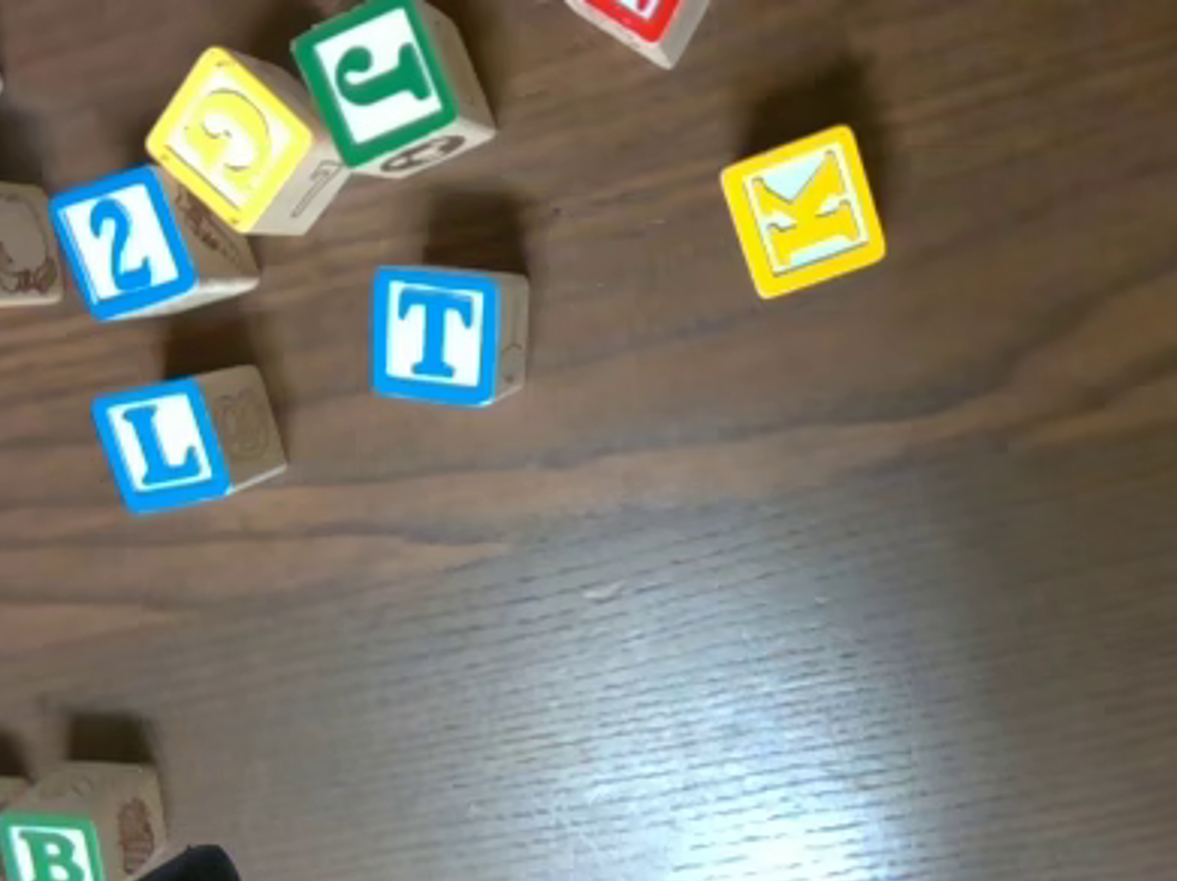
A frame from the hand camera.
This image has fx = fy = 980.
The yellow block located at <230, 137> is roughly 31 millimetres across.
